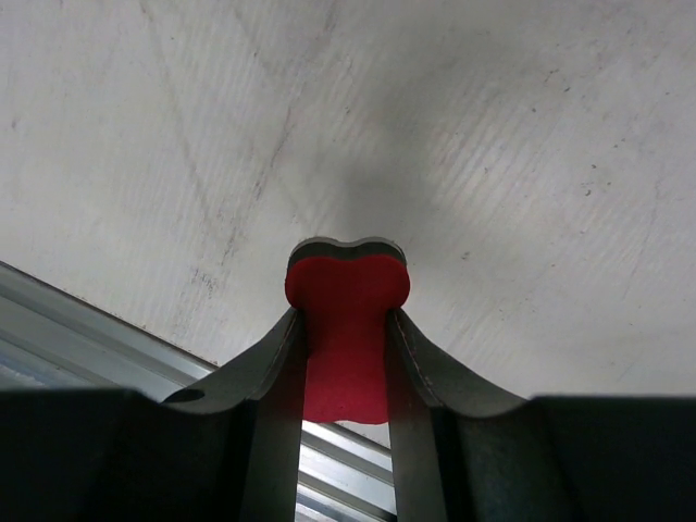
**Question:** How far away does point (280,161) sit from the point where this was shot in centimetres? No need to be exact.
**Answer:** Somewhere near 21cm.

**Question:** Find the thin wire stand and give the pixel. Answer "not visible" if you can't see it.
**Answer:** not visible

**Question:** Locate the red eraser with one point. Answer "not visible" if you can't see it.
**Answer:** (346,326)

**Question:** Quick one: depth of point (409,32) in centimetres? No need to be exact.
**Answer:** 18cm from the camera.

